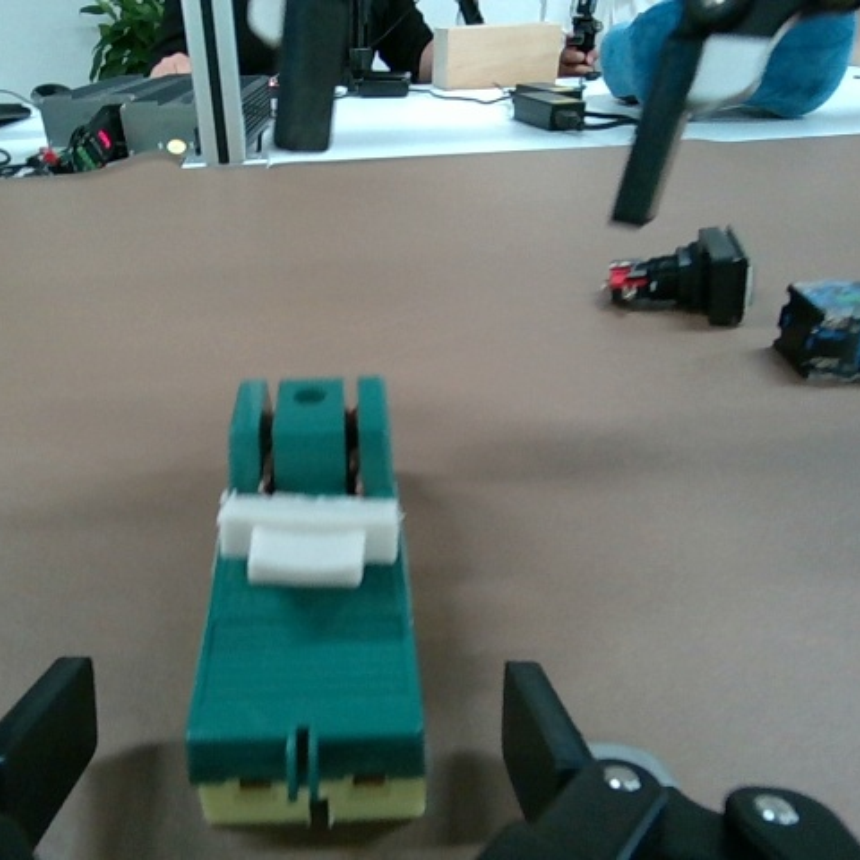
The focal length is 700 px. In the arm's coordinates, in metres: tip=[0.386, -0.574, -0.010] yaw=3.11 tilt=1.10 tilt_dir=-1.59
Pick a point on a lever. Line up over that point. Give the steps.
Lever: at (307, 536)
Spot straight below the gripper: (298, 700)
Error right in the picture ≈ 0.005 m
Error up in the picture ≈ 0.003 m
Picture right, in the arm's axes = (cos(yaw), sin(yaw)) = (cos(3.11), sin(3.11)) = (-1.000, 0.032)
Picture up, in the arm's axes = (-sin(yaw), cos(yaw)) = (-0.032, -1.000)
Move = error right × picture right + error up × picture up = 0.005 × (-1.000, 0.032) + 0.003 × (-0.032, -1.000) = (-0.005, -0.003) m
New position = tip + move = (0.386, -0.574) + (-0.005, -0.003) = (0.381, -0.577) m
Length of the move = √((-0.005)² + (-0.003)²) = 0.006 m
Lined up before the move (within 0.02 m)? 0.006 < 0.02, so yes
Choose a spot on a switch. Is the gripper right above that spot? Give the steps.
Switch: at (307, 672)
Spot straight below the gripper: (298, 700)
Error right in the picture ≈ 0.006 m
Error up in the picture ≈ -0.020 m (as if seen from straight overhead; perspective puts the point's pixel above the landing spot)
Picture right, in the arm's axes = (cos(yaw), sin(yaw)) = (cos(3.11), sin(3.11)) = (-1.000, 0.032)
Picture up, in the arm's axes = (-sin(yaw), cos(yaw)) = (-0.032, -1.000)
Move = error right × picture right + error up × picture up = 0.006 × (-1.000, 0.032) + (-0.020) × (-0.032, -1.000) = (-0.005, 0.020) m
New position = tip + move = (0.386, -0.574) + (-0.005, 0.020) = (0.381, -0.554) m
Length of the move = √((-0.005)² + 0.020²) = 0.021 m
Lined up (within 0.02 m)? 0.021 ≥ 0.02, so no
